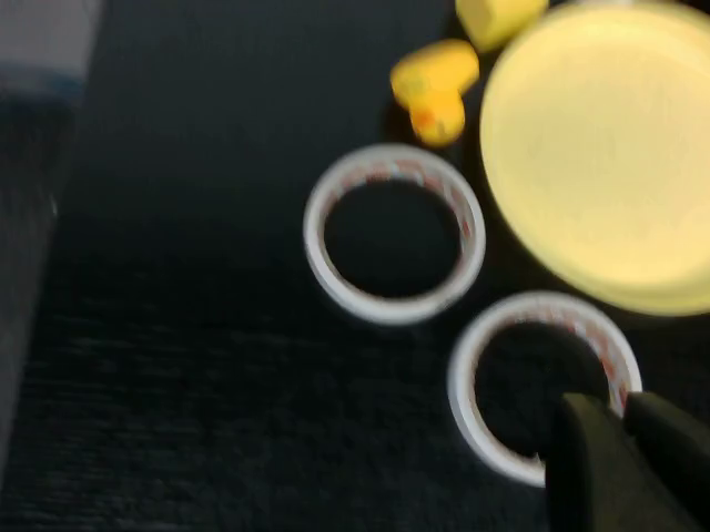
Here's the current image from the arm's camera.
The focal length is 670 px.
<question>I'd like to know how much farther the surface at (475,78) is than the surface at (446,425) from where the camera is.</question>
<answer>Compared with the surface at (446,425), the surface at (475,78) is farther from the lens by 6.4 cm.</answer>
